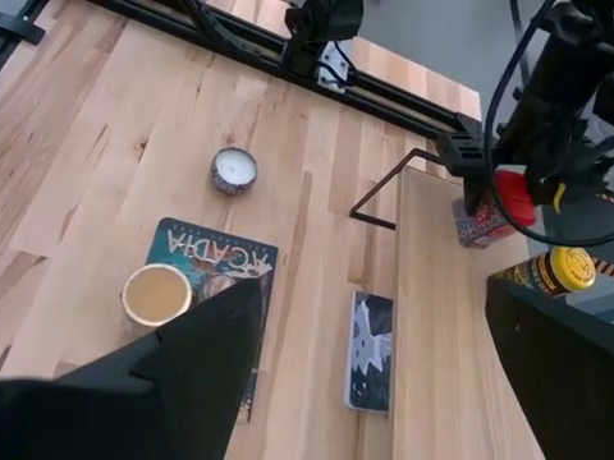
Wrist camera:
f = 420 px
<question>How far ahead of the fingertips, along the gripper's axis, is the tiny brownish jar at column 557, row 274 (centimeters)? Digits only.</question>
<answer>27.5</answer>
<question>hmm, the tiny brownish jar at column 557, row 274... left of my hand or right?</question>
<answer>right</answer>
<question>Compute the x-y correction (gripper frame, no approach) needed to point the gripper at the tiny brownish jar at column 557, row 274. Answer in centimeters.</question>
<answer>right by 20.5 and down by 13.1</answer>
